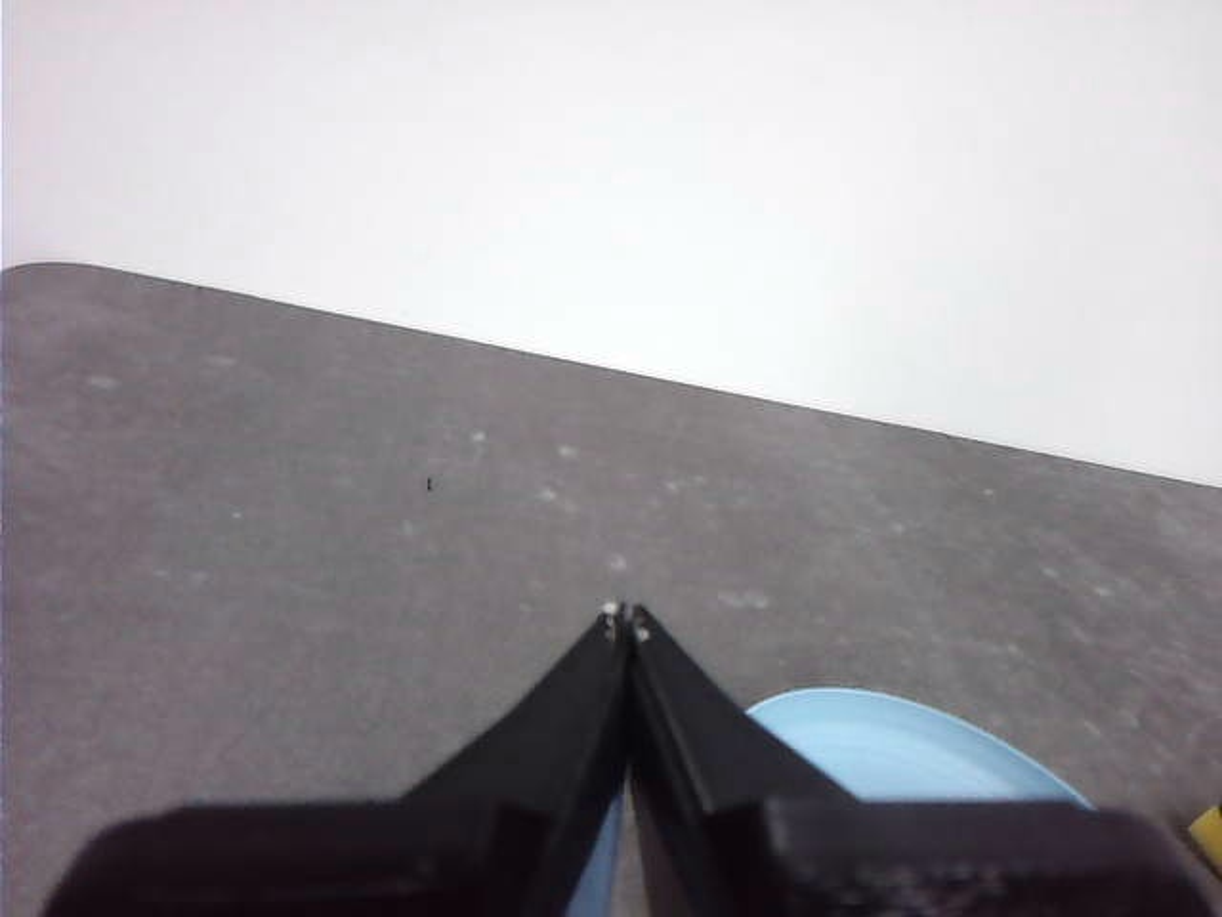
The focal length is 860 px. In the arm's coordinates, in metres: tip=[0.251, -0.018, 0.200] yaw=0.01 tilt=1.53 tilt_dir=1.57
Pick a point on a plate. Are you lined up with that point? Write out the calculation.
Plate: pixel (896, 751)
Spot straight below the gripper: below the image
Gap right in the image ≈ 0.179 m
Gap up in the image ≈ 0.218 m
Image right, in the arm's axes = (cos(yaw), sin(yaw)) = (cos(0.01), sin(0.01)) = (1.000, 0.010)
Image up, in the arm's axes = (-sin(yaw), cos(yaw)) = (-0.010, 1.000)
Move = gap right · image right + gap up · image up = 0.179 · (1.000, 0.010) + 0.218 · (-0.010, 1.000) = (0.177, 0.220) m
New position = tip + move = (0.251, -0.018) + (0.177, 0.220) = (0.428, 0.202) m
Distance to move = √(0.177² + 0.220²) = 0.282 m
Lined up (within 0.02 m)? 0.282 ≥ 0.02, so no
